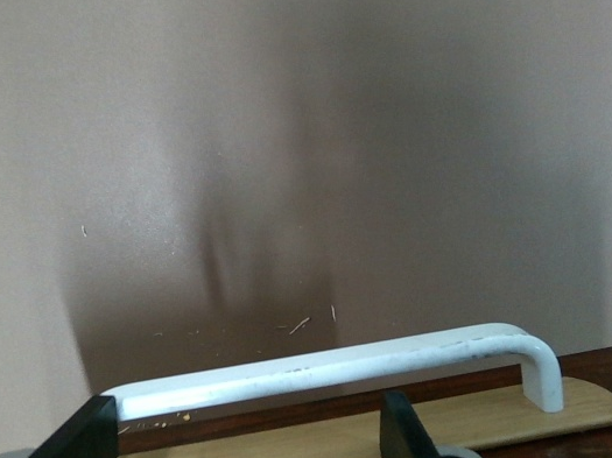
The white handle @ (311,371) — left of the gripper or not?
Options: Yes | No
No
